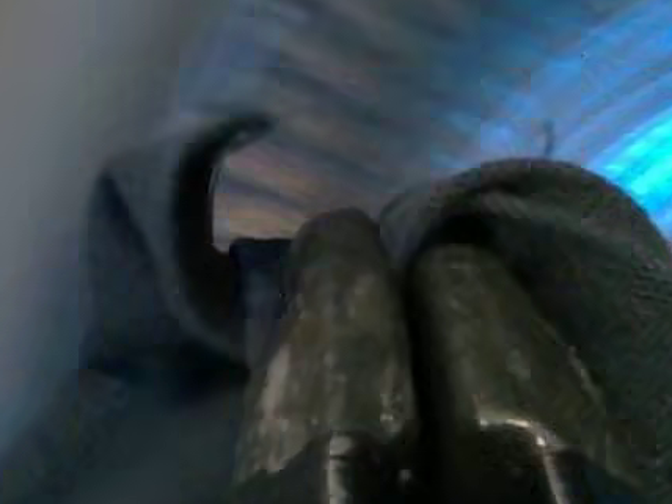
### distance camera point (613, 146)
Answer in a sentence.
Seen from the camera, point (613, 146) lies at a depth of 502 mm.

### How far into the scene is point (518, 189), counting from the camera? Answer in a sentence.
The camera depth at point (518, 189) is 83 mm.

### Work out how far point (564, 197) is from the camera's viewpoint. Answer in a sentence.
Relative to the camera, point (564, 197) sits at a depth of 83 mm.

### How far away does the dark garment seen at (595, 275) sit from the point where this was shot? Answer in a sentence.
The dark garment seen at (595, 275) is at a depth of 79 mm.

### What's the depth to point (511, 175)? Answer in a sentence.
The distance from the camera to point (511, 175) is 83 mm.

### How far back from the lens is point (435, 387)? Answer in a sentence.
The distance between the lens and point (435, 387) is 62 mm.

